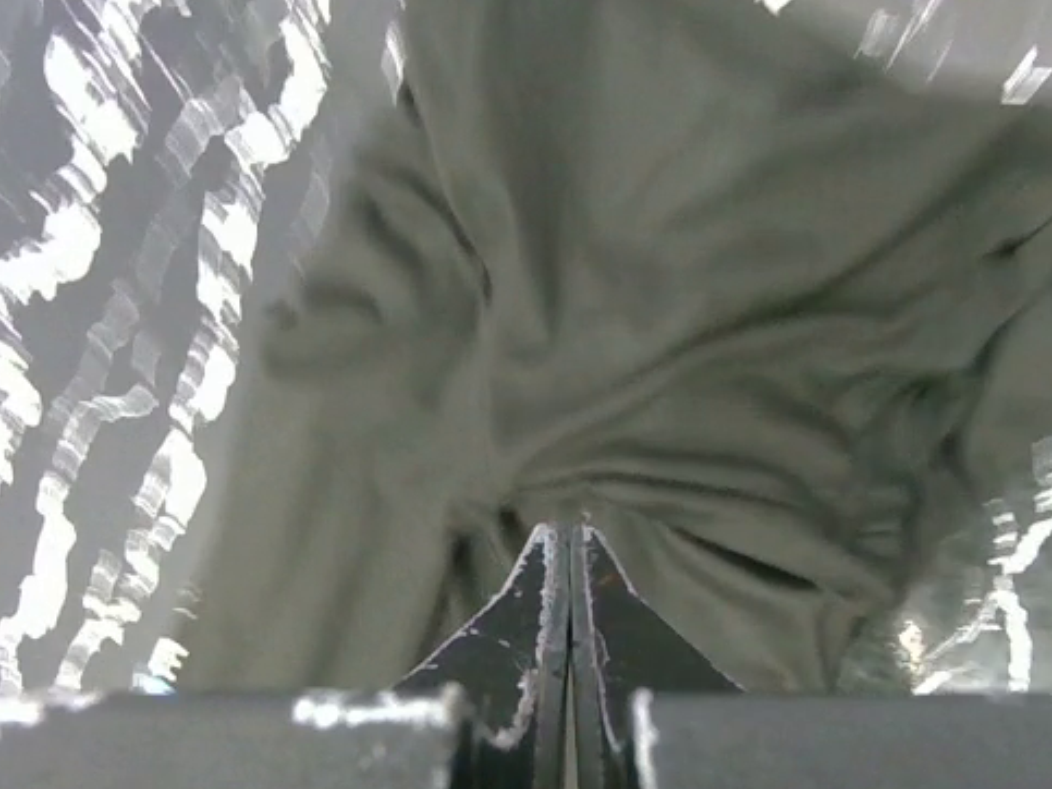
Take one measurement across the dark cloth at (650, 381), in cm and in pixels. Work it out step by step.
True size ≈ 24.7 cm
Opposite edges: (308, 265), (988, 496)
Apparent size = √((988 − 308)² + (496 − 265)²) = 718 px
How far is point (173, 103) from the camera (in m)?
0.351
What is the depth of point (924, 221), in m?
0.242
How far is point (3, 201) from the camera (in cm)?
37.9
